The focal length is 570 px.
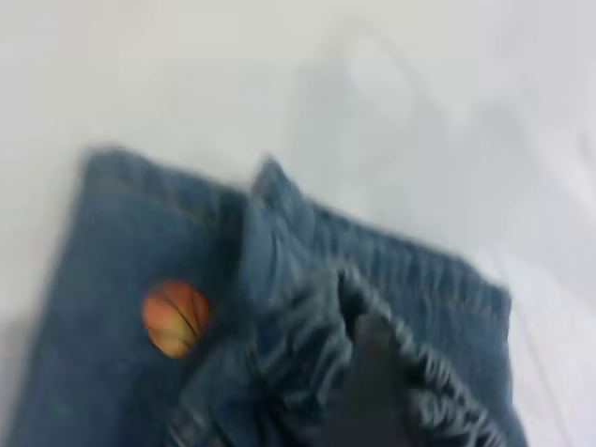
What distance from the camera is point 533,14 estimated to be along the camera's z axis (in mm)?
470

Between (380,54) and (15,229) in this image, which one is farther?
(380,54)

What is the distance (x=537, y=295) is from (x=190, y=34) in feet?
0.89

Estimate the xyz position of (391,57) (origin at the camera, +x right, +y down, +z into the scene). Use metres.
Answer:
(0.059, -0.104, 0.363)

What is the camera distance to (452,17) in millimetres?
408

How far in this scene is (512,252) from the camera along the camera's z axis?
37.9 centimetres

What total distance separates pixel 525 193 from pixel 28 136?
1.037ft

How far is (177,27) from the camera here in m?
0.28

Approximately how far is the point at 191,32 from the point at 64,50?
0.06 meters

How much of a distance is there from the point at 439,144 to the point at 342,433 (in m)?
0.31

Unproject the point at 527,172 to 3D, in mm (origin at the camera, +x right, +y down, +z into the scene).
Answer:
(163, -36, 410)

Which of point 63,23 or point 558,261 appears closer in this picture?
point 63,23

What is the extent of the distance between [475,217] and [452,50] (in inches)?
4.72

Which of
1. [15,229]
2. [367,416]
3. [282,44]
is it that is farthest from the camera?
[282,44]

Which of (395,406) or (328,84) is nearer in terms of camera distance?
(395,406)

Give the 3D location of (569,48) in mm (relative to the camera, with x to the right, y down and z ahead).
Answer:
(228, -148, 488)

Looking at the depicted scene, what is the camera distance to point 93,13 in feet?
0.84

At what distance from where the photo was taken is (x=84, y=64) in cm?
24.9

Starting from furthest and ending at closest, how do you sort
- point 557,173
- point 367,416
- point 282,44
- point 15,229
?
point 557,173
point 282,44
point 15,229
point 367,416

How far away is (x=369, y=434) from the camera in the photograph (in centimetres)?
8.2

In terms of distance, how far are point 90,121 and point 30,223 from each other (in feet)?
0.16

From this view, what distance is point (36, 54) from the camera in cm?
23.8

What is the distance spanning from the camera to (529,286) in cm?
37.9
